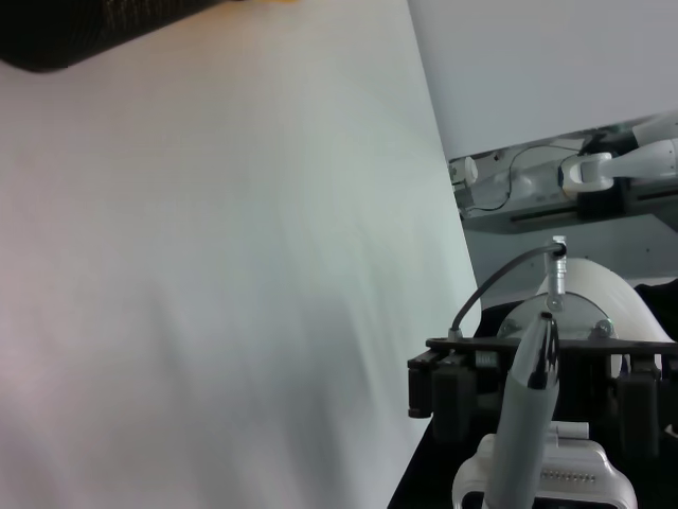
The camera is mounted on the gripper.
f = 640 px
Input: Which one is more distant from the lens: the spot at (97, 188) or the spot at (203, 170)?
Output: The spot at (203, 170).
Input: Which one is more distant from the lens: the spot at (623, 271) or the spot at (323, 57)?
Output: The spot at (623, 271).
Input: Which one is more distant from the lens: the spot at (393, 66) or the spot at (321, 273)?
Output: The spot at (393, 66).
Input: Measure how far the spot at (97, 188) and the spot at (618, 224) are from each other.
Output: 1804 mm.
Input: I want to know how far the spot at (618, 224) is from the camera.
Output: 1851 mm.
Input: Distance, the spot at (321, 273) to the spot at (203, 170)?
Output: 135 mm.
